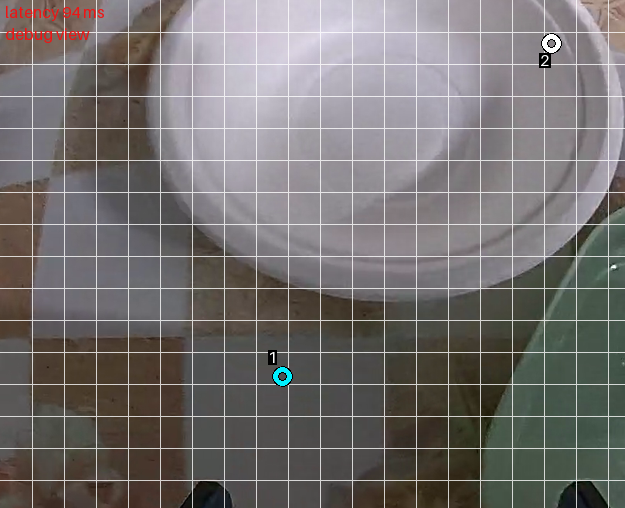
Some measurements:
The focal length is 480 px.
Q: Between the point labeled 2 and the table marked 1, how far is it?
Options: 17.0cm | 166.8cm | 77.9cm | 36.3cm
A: 17.0cm
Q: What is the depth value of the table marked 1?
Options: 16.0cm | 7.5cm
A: 16.0cm
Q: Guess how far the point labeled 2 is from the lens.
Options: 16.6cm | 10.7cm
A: 16.6cm
